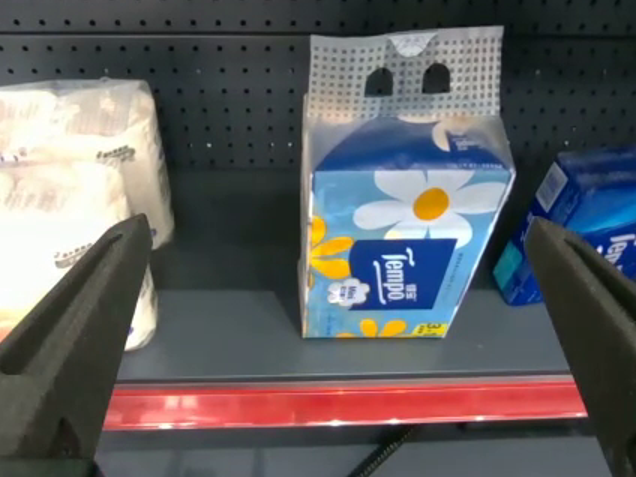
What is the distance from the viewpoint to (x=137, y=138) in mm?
429

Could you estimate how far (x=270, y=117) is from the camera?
57.7cm

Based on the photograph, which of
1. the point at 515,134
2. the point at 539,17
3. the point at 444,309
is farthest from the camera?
the point at 515,134

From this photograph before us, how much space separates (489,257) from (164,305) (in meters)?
0.345

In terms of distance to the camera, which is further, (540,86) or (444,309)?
(540,86)

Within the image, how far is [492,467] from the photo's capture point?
78.1cm

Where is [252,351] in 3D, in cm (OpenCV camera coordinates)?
(-6.0, 10.4, 44.7)

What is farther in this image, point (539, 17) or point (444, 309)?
point (539, 17)

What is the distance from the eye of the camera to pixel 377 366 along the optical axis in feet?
1.452

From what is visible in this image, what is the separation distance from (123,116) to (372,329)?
11.49 inches

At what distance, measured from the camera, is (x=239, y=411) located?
0.434m

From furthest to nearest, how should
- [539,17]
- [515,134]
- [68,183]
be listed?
1. [515,134]
2. [539,17]
3. [68,183]

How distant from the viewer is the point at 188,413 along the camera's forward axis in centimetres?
43.1

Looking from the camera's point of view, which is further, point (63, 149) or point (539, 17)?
point (539, 17)

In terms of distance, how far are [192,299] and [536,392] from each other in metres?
0.332

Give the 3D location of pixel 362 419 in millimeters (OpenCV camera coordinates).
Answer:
(39, 163, 444)

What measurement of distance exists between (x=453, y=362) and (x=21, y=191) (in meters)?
0.381

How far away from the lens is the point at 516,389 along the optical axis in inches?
17.61

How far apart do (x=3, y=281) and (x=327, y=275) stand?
242 millimetres

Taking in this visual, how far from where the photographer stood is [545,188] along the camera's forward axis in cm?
43.0

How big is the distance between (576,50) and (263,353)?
0.461m

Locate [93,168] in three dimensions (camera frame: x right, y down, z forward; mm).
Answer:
(-172, -53, 371)

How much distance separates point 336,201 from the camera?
332 mm
